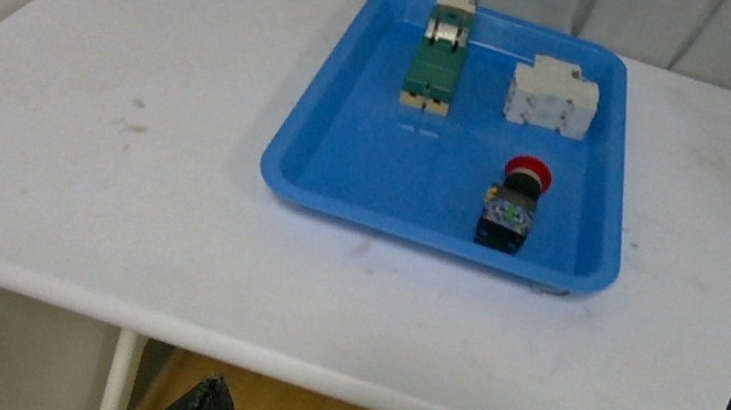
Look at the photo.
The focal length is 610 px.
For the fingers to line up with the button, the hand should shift 6.4 centimetres to the right.
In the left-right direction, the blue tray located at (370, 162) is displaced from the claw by 4.2 centimetres to the left.
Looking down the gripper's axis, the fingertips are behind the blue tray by 37.8 centimetres.
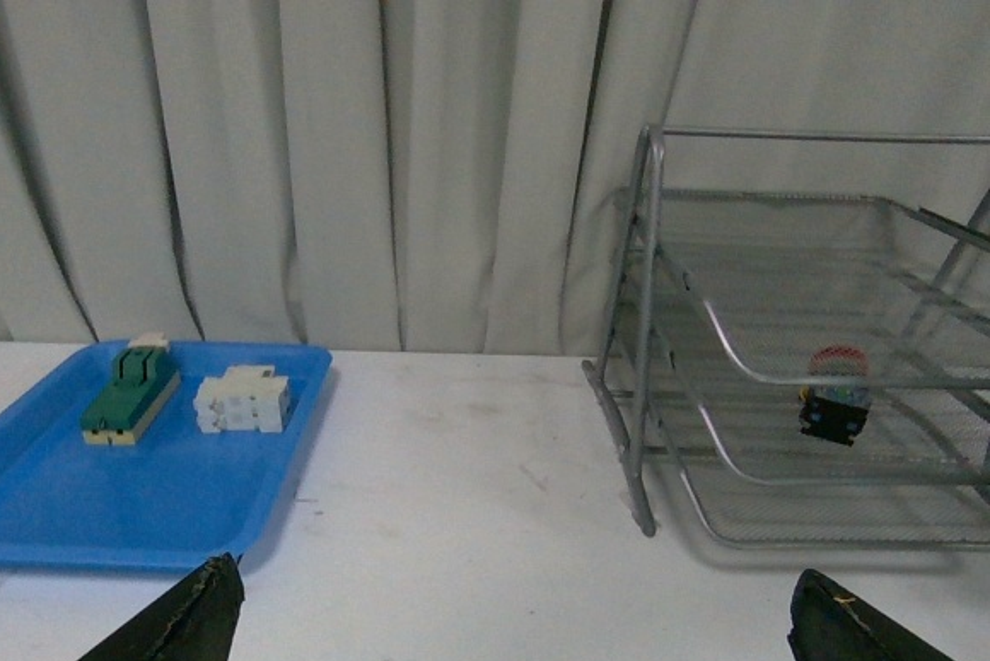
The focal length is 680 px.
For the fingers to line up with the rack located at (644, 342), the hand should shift 14.0 centimetres to the right.
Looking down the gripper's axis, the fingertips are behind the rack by 38.5 centimetres.
